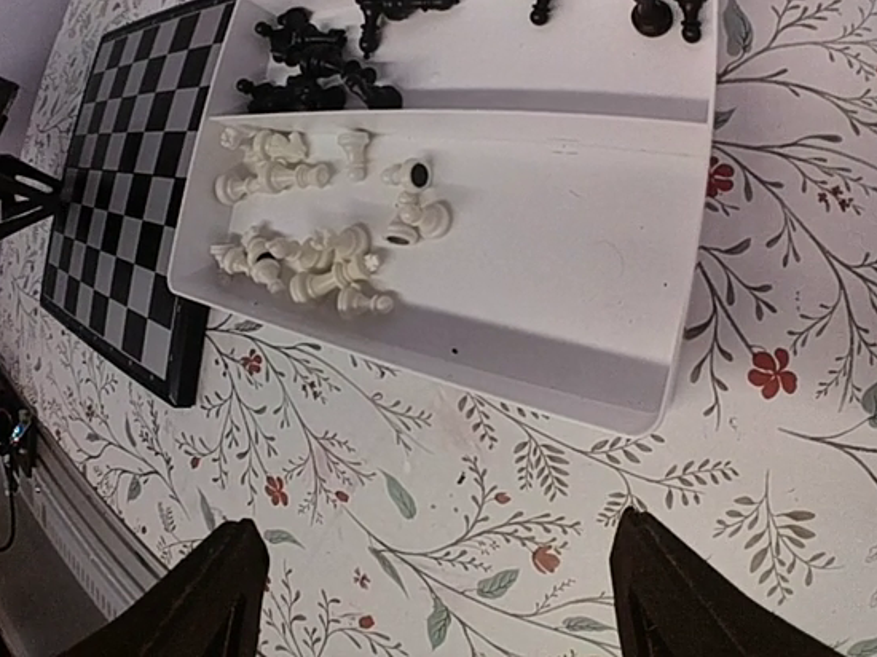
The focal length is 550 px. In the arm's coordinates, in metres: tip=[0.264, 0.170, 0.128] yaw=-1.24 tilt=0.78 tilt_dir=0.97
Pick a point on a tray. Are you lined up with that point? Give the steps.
Tray: at (552, 370)
Going straight down, the gripper lands at: (594, 445)
Offset right in the image ≈ -0.016 m
Offset up in the image ≈ 0.030 m
Image right, in the arm's axes = (cos(yaw), sin(yaw)) = (cos(-1.24), sin(-1.24)) = (0.325, -0.946)
Image up, in the arm's axes = (-sin(yaw), cos(yaw)) = (0.946, 0.325)
Move = offset right × image right + offset up × image up = -0.016 × (0.325, -0.946) + 0.030 × (0.946, 0.325) = (0.023, 0.025) m
New position = tip + move = (0.264, 0.170) + (0.023, 0.025) = (0.287, 0.195) m
Length of the move = √(0.023² + 0.025²) = 0.034 m
Lined up (within 0.02 m)? 0.034 ≥ 0.02, so no
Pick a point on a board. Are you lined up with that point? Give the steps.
Board: at (123, 195)
Going straight down, the gripper lands at: (594, 445)
Offset right in the image ≈ -0.329 m
Offset up in the image ≈ 0.156 m
Image right, in the arm's axes = (cos(yaw), sin(yaw)) = (cos(-1.24), sin(-1.24)) = (0.325, -0.946)
Image up, in the arm's axes = (-sin(yaw), cos(yaw)) = (0.946, 0.325)
Move = offset right × image right + offset up × image up = -0.329 × (0.325, -0.946) + 0.156 × (0.946, 0.325) = (0.041, 0.362) m
New position = tip + move = (0.264, 0.170) + (0.041, 0.362) = (0.305, 0.532) m
Length of the move = √(0.041² + 0.362²) = 0.364 m
Lined up (within 0.02 m)? 0.364 ≥ 0.02, so no
